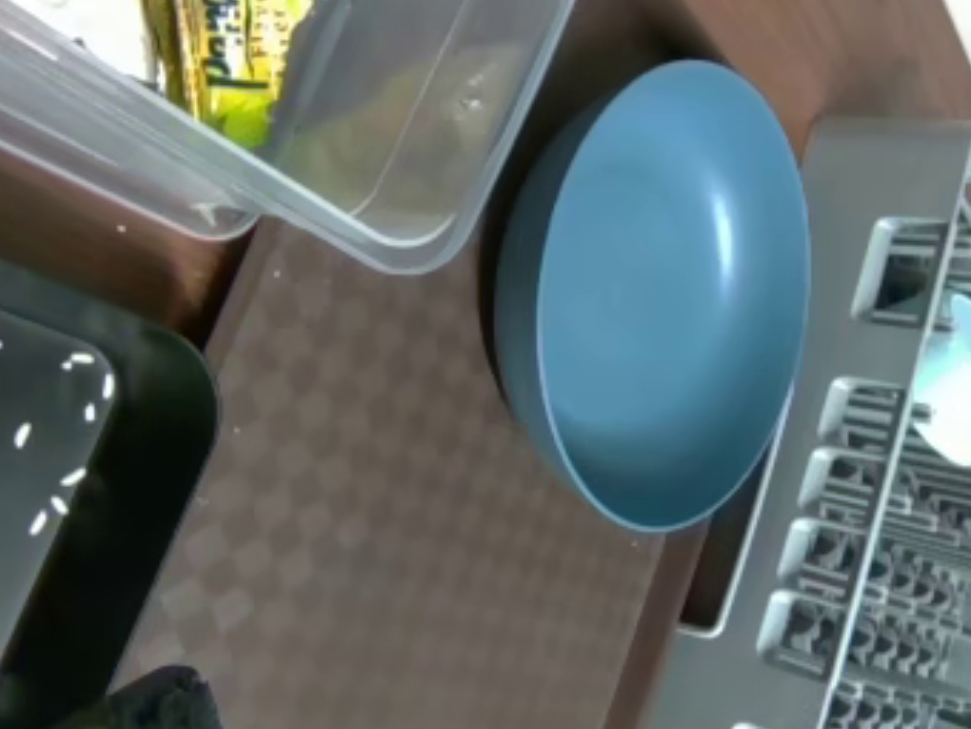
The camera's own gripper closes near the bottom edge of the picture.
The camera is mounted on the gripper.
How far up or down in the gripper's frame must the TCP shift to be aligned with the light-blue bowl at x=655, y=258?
down by 0.069 m
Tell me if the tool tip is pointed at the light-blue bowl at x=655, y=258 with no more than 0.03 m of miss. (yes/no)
no
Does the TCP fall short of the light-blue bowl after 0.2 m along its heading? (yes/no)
yes
